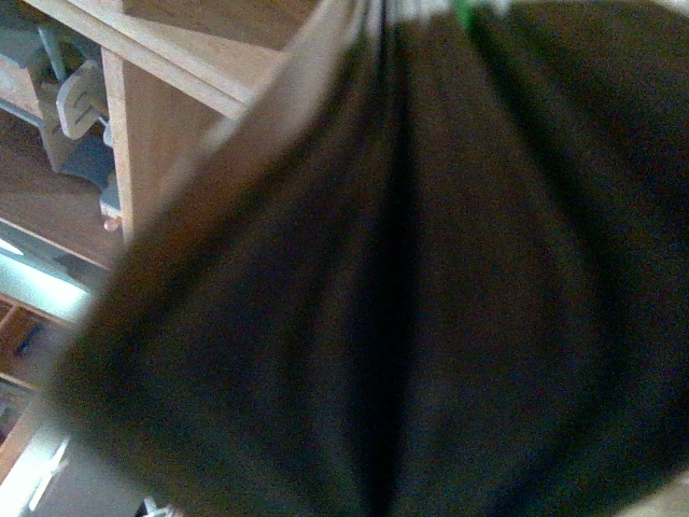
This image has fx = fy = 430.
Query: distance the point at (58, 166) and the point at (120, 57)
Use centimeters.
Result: The distance from the point at (58, 166) to the point at (120, 57) is 53.9 cm.
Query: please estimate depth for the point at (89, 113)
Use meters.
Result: The point at (89, 113) has a depth from the camera of 0.504 m.
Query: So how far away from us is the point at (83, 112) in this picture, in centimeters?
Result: The camera sees the point at (83, 112) at a depth of 49.3 cm.
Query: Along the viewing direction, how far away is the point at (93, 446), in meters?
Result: Along the camera's viewing axis, the point at (93, 446) is 0.092 m out.
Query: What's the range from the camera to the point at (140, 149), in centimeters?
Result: From where the picture was taken, the point at (140, 149) is about 40.5 cm away.
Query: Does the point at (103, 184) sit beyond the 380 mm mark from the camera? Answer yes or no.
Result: yes
